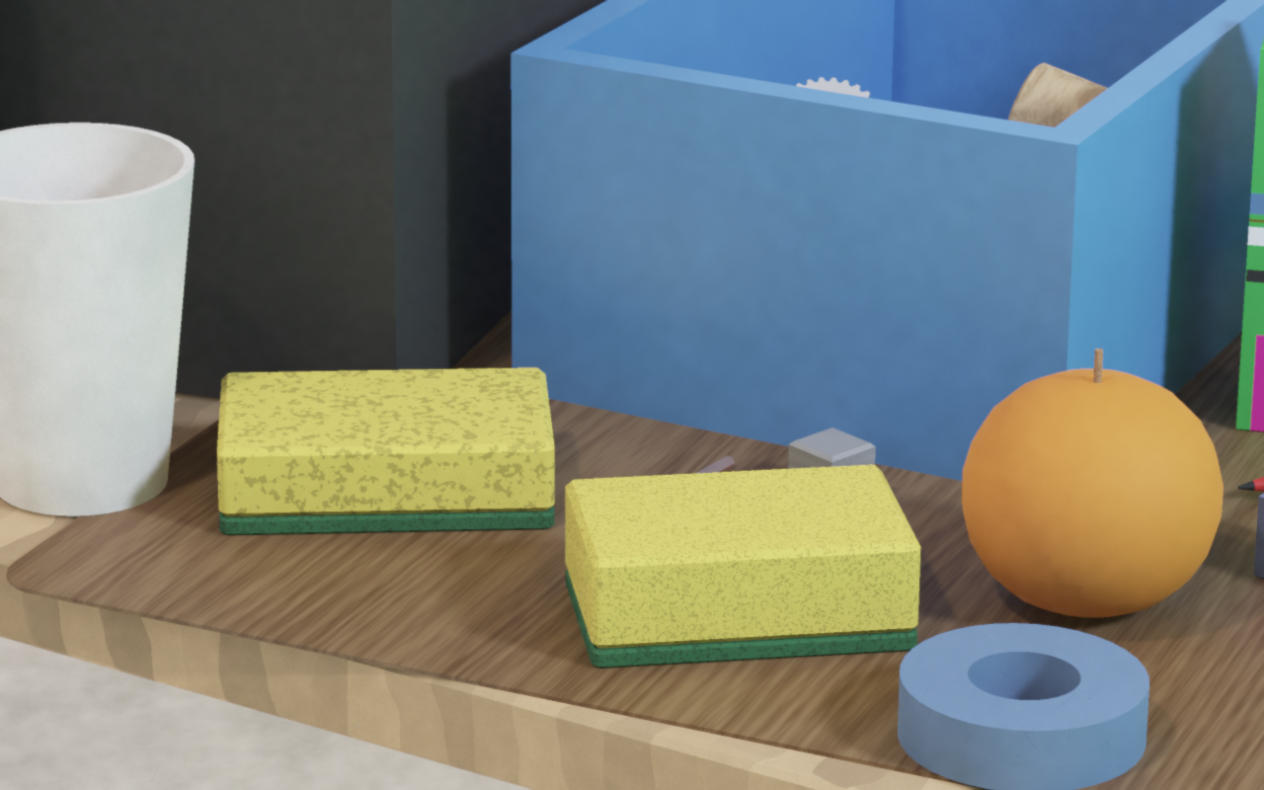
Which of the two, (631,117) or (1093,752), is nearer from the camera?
(1093,752)

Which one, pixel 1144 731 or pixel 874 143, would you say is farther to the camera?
pixel 874 143

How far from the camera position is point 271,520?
4.475 feet

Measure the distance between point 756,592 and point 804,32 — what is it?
393 mm

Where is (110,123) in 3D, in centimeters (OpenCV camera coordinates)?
(-17.4, -9.0, 144.9)

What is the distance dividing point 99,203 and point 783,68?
0.357 meters

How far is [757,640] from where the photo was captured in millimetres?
1283

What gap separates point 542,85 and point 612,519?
7.89 inches

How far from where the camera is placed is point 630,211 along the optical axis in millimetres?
1435

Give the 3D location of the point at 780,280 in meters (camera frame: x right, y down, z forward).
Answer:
(0.048, -0.037, 1.418)

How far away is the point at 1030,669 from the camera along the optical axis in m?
1.248

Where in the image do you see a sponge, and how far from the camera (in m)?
[385,451], 1.358 m

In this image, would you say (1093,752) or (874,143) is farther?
(874,143)

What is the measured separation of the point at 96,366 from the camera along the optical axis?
1.356 metres

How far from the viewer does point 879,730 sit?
4.073 ft

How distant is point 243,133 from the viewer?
143.4 cm

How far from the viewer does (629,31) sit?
1484 mm

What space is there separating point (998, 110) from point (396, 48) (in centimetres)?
35.1
